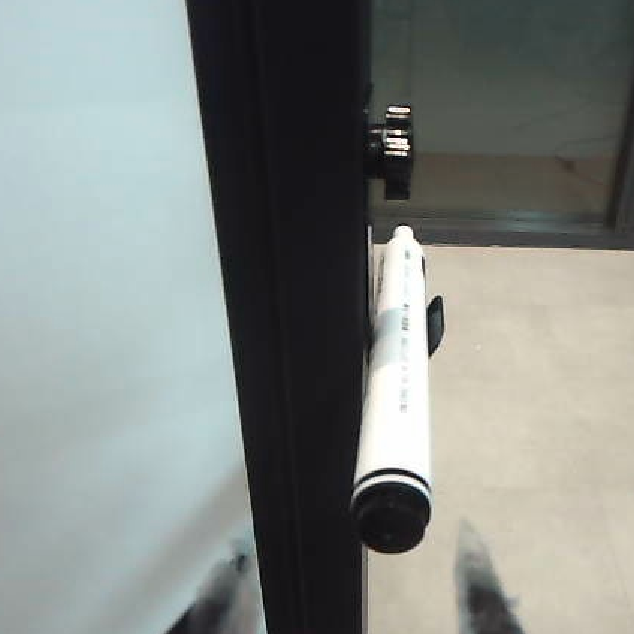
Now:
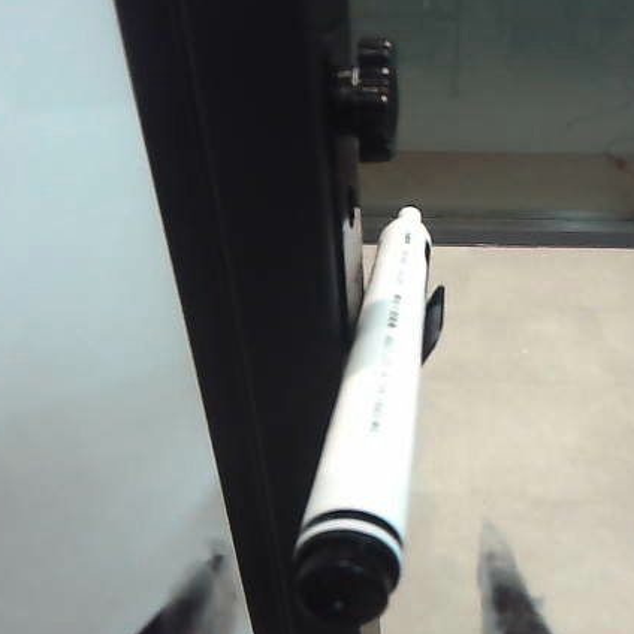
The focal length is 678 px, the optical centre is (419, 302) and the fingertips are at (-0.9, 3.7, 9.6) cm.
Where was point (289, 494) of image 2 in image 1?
[313, 491]
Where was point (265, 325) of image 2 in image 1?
[304, 331]
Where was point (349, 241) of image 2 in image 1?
[370, 263]
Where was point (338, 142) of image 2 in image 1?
[369, 186]
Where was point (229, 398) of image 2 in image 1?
[262, 393]
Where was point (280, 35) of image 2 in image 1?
[334, 108]
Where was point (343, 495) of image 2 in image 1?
[385, 458]
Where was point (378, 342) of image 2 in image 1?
[396, 342]
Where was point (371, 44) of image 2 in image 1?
[396, 110]
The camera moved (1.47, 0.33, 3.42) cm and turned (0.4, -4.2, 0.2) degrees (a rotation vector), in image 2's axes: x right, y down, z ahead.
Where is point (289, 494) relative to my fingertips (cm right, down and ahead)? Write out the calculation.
Same point in image 1: (313, 491)
Lens distortion: small
With the camera's turn undone = (313, 491) rotated by (-0.4, 4.2, -0.2) degrees = (364, 495)
Parallax in x = 364 - 289 = 75 px
Pixels from centre = 364 - 419 = -55 px
Depth = (focal length * move right - pixels from centre * move ahead) / parallax = (678 * 1.47 - (-55) * 3.42) / 75 = (996.66 - (-188.1)) / 75 = 1184.76 / 75 = 15.8 cm
Right of the camera = (x - centre x) * depth / focal length = (289 - 419) * 15.8 / 678 = -3.0 cm
Down from the camera = (y - centre y) * depth / focal length = (494 - 302) * 15.8 / 678 = 4.5 cm
From the fingertips = (right, down, depth) - fingertips = (-3.0, 4.5, 15.8) - (-0.9, 3.7, 9.6) = (-2.1, 0.8, 6.2) cm
Would the fingertips close on that exact spot? no
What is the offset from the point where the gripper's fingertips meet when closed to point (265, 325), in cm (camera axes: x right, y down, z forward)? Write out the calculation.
Same point in image 1: (304, 331)
Lens distortion: small
With the camera's turn undone = (304, 331) rotated by (-0.4, 4.2, -0.2) degrees = (355, 336)
Parallax in x = 355 - 265 = 90 px
Pixels from centre = 355 - 419 = -64 px
Depth = (focal length * move right - pixels from centre * move ahead) / parallax = (678 * 1.47 - (-64) * 3.42) / 90 = (996.66 - (-218.88)) / 90 = 1215.54 / 90 = 13.5 cm
Right of the camera = (x - centre x) * depth / focal length = (265 - 419) * 13.5 / 678 = -3.1 cm
Down from the camera = (y - centre y) * depth / focal length = (325 - 302) * 13.5 / 678 = 0.5 cm
From the fingertips = (right, down, depth) - fingertips = (-3.1, 0.5, 13.5) - (-0.9, 3.7, 9.6) = (-2.2, -3.2, 3.9) cm
Would the fingertips close on that exact spot? no
